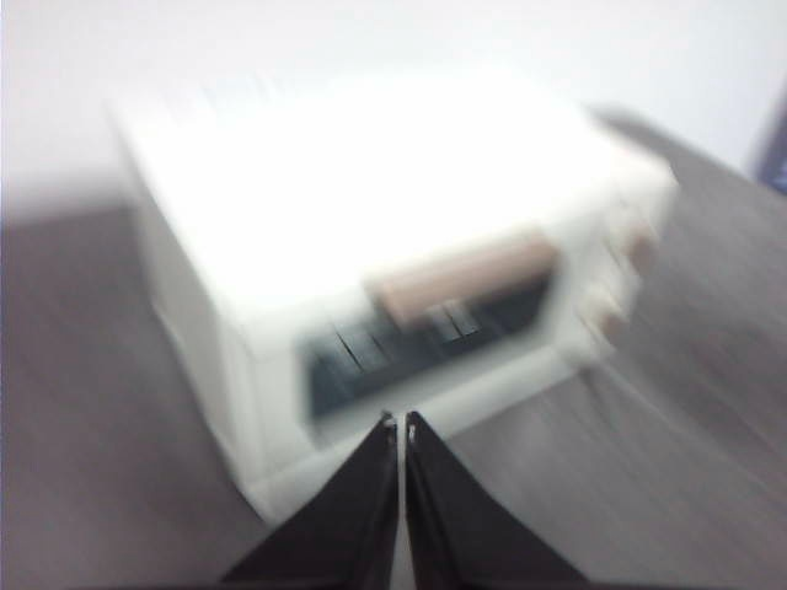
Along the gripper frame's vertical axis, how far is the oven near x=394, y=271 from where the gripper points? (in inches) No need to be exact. Down by 1 in
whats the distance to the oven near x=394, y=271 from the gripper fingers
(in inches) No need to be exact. About 8 in
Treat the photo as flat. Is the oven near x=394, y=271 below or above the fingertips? Above
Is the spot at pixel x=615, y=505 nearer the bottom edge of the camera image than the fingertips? Yes
